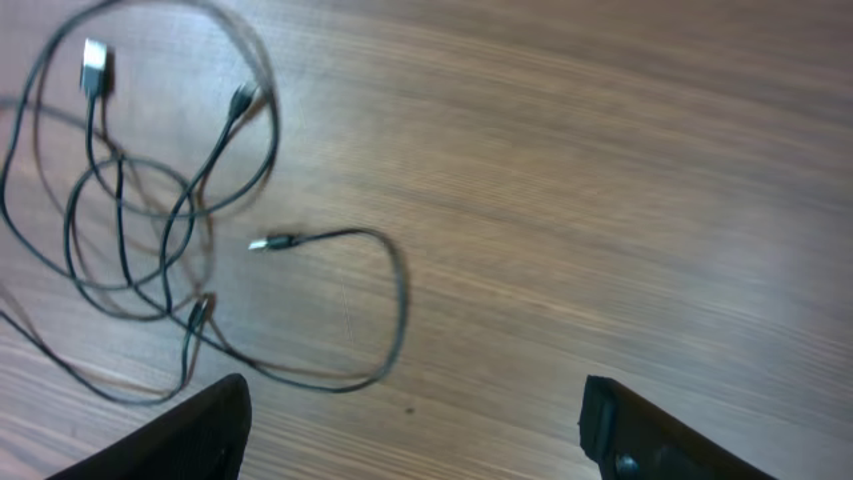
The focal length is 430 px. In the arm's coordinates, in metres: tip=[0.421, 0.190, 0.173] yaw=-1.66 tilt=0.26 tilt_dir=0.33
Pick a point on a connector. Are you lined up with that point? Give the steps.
Connector: pixel (96, 52)
Where the gripper would land: (454, 238)
Offset right in the picture ≈ -0.237 m
Offset up in the picture ≈ 0.117 m
Picture right, in the arm's axes = (cos(yaw), sin(yaw)) = (cos(-1.66), sin(-1.66)) = (-0.089, -0.996)
Picture up, in the arm's axes = (-sin(yaw), cos(yaw)) = (0.996, -0.089)
Move = offset right × picture right + offset up × picture up = -0.237 × (-0.089, -0.996) + 0.117 × (0.996, -0.089) = (0.138, 0.226) m
Target = tip + move = (0.421, 0.190) + (0.138, 0.226) = (0.559, 0.416) m
Distance to move = √(0.138² + 0.226²) = 0.265 m
Lined up (within 0.02 m)? 0.265 ≥ 0.02, so no
